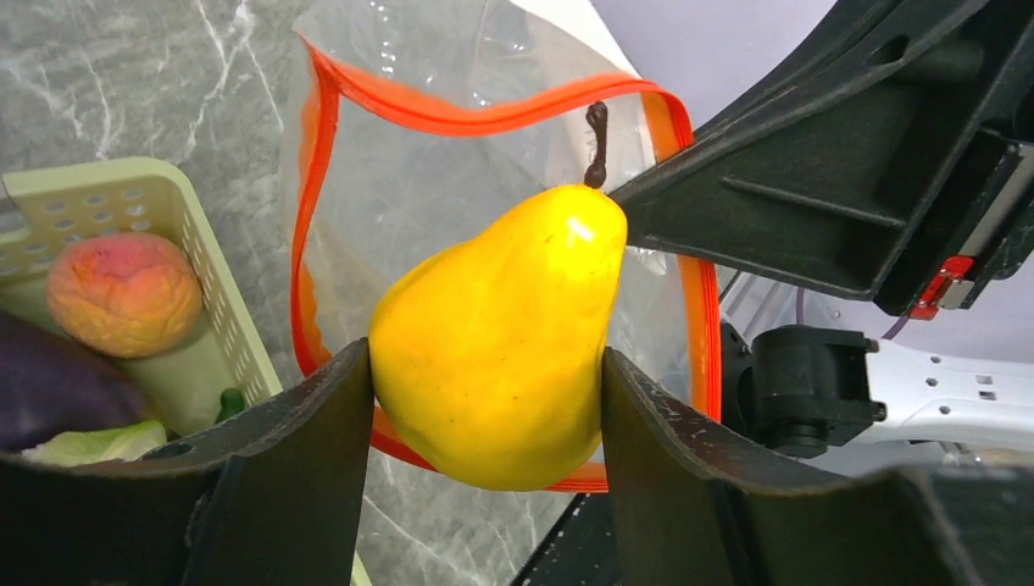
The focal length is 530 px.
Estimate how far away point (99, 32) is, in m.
0.33
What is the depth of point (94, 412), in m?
0.23
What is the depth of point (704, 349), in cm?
18.0
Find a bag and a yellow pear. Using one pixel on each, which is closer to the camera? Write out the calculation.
Bag: at (450, 153), depth ≈ 43.8 cm
Yellow pear: at (489, 322), depth ≈ 12.4 cm
Depths: 12.4 < 43.8
Closer: yellow pear
